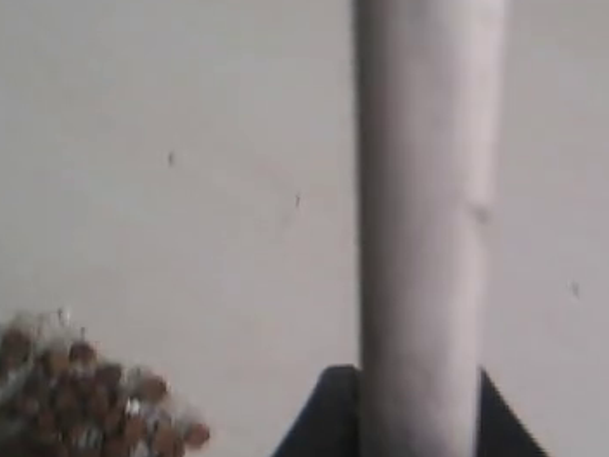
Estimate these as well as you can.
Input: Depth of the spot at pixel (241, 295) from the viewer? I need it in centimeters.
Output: 30.3
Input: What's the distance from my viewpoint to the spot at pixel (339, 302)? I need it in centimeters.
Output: 30.6
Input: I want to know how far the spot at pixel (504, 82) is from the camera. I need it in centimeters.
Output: 35.0
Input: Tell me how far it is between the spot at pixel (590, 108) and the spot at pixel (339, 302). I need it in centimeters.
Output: 13.9
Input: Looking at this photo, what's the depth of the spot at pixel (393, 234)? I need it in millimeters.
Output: 67
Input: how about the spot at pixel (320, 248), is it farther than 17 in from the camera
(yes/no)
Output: no
